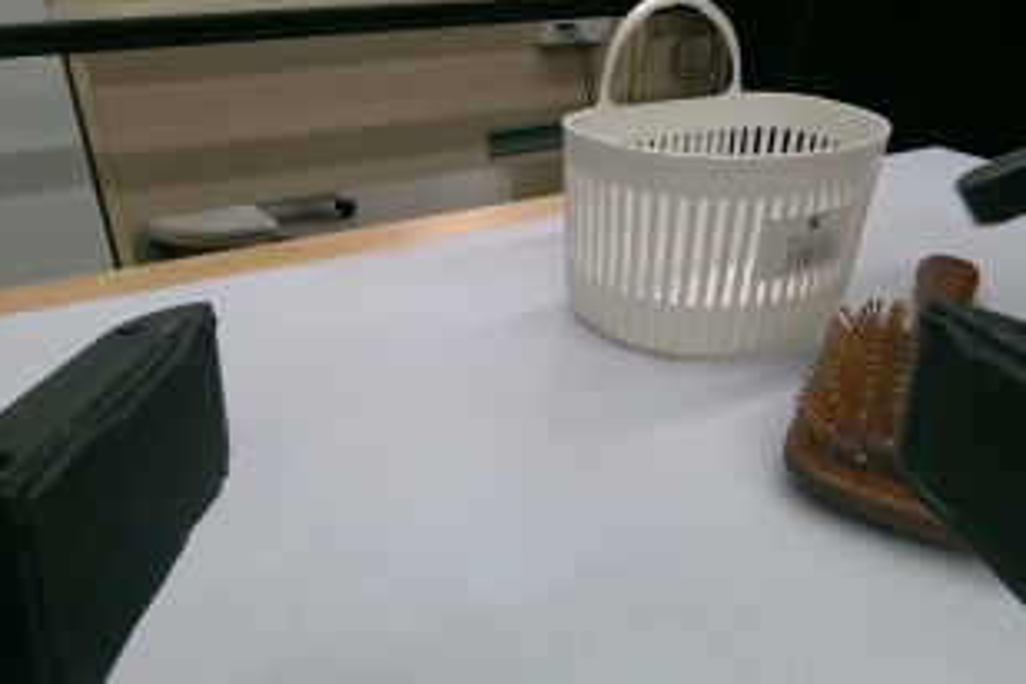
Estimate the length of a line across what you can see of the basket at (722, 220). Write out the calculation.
True span ≈ 14.2 cm
Opposite edges: (565, 144), (863, 225)
Apparent span = sqrt((863 - 565)^2 + (225 - 144)^2) = 309 px
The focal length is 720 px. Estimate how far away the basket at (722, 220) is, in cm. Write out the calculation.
Depth = focal length * true span / apparent span = 720 * 14.2 / 309 = 33.1 cm
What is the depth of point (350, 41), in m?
1.435
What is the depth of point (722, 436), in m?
0.290
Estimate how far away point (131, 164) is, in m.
1.356
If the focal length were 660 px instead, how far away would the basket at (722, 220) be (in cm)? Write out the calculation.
Depth = focal length * true span / apparent span = 660 * 14.2 / 309 = 30.3 cm
